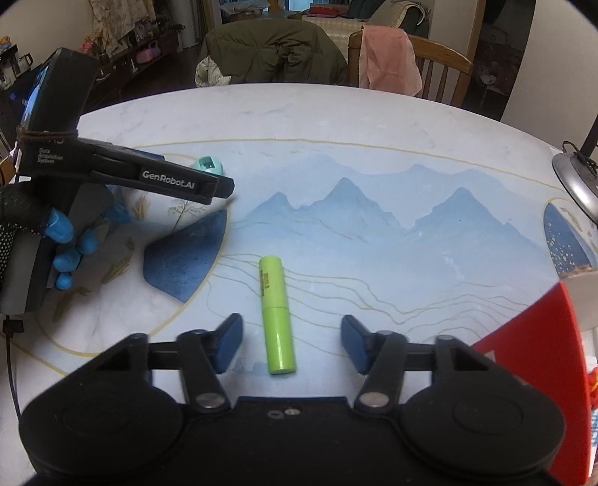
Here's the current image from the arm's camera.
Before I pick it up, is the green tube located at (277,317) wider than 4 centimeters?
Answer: No
